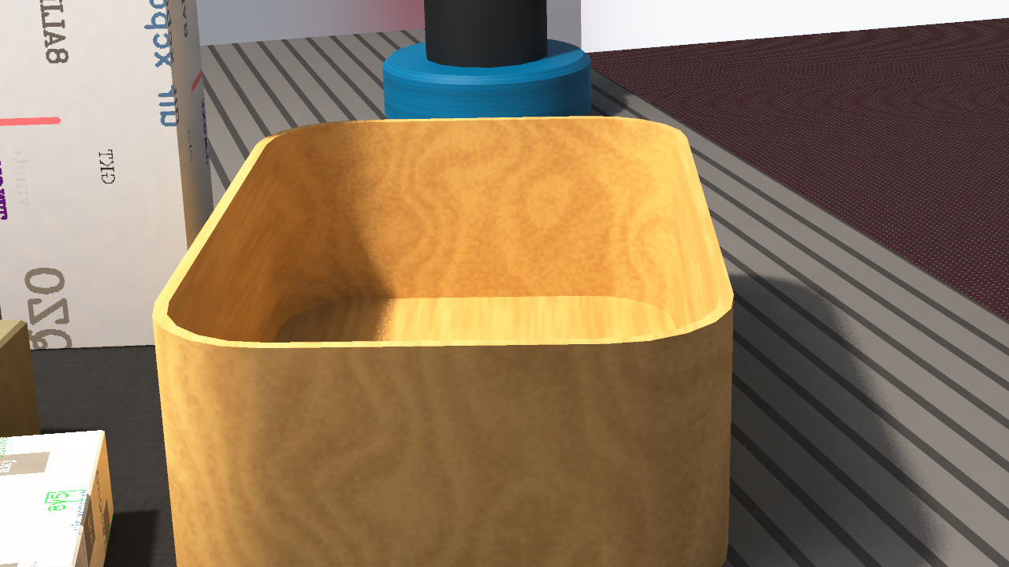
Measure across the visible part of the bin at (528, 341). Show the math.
Actual span ≈ 15.3 cm
Edge pixels: (154, 341), (732, 341)
Span in the image = 732 − 154 = 578 px
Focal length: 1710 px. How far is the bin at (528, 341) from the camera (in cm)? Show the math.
Distance = focal length × actual span / span in the image = 1710 × 15.3 / 578 = 45.3 cm
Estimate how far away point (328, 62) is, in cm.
112.6
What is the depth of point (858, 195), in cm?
380.1
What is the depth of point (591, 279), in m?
0.672
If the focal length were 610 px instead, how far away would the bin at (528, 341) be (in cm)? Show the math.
Distance = focal length × actual span / span in the image = 610 × 15.3 / 578 = 16.1 cm
